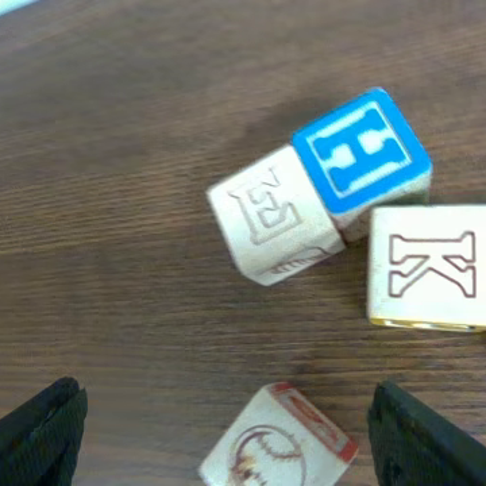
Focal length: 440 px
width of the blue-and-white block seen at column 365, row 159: 3.1 cm
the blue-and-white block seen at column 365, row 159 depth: 12.5 cm
